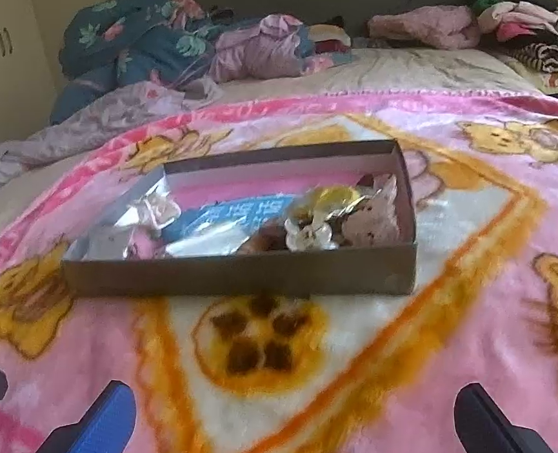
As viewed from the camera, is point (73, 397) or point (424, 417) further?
point (73, 397)

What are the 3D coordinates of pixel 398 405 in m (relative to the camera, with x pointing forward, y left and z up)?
(0.192, -0.065, -0.096)

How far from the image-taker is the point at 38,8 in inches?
89.34

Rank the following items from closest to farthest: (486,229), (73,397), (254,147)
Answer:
(73,397) → (486,229) → (254,147)

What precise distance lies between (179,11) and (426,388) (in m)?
1.598

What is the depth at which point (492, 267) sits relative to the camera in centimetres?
26.4

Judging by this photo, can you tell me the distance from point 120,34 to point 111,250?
1.349 m

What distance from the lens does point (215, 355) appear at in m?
0.249

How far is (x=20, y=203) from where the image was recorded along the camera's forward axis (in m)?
0.727

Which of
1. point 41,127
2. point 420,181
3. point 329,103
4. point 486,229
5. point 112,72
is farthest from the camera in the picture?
point 41,127

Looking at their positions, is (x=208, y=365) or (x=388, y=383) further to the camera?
(x=208, y=365)

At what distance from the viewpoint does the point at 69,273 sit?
0.325 metres

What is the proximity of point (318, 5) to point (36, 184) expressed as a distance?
1.672 metres

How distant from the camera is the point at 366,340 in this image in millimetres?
237

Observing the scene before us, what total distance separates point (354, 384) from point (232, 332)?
0.303 ft

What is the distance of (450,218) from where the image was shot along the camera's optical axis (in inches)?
13.20

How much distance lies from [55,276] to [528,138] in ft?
2.105

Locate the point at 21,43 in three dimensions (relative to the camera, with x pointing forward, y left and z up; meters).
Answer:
(2.209, 1.852, 1.393)

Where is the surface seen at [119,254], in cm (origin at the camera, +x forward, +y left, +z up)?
(32.1, 13.7, -2.1)

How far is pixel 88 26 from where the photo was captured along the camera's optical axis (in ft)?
4.296

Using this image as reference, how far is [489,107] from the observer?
647 mm

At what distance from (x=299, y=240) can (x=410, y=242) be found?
0.253 ft

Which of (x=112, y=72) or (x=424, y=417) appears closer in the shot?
(x=424, y=417)
